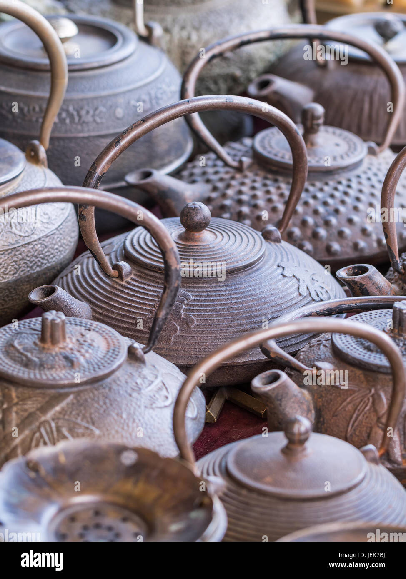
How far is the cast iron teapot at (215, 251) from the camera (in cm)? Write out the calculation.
Edges: (88, 172), (344, 294)
Actual size ≈ 17.8 cm
Size in the image = √((344 - 88)² + (294 - 172)²) = 284 px
Focal length ≈ 1500 px
Distance = focal length · actual size / size in the image = 1500 · 17.8 / 284 = 94.0 cm
